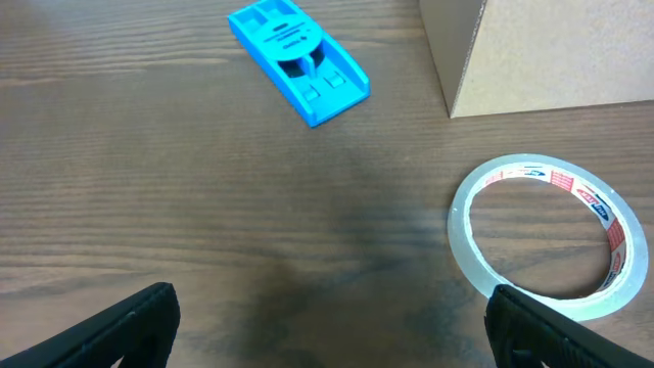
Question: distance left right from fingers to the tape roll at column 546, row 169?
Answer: right by 5.0 inches

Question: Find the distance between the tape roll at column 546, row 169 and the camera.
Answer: 7.6 inches

